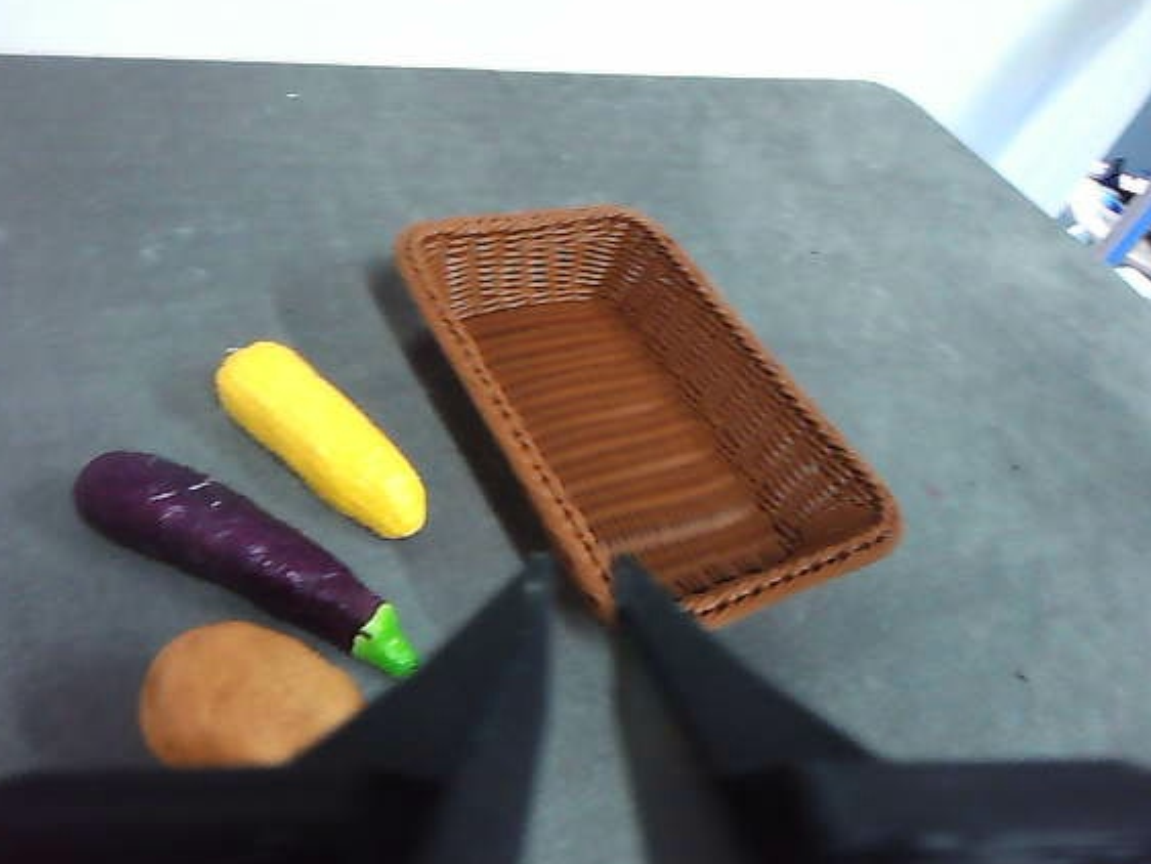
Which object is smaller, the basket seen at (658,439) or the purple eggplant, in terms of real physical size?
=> The purple eggplant
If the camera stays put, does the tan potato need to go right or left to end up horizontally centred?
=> Right
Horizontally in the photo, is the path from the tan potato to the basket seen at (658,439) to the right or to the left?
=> Right
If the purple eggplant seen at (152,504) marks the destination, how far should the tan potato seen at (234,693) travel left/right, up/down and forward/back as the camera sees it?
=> Left by 0.059 m, up by 0.060 m, forward by 0.065 m
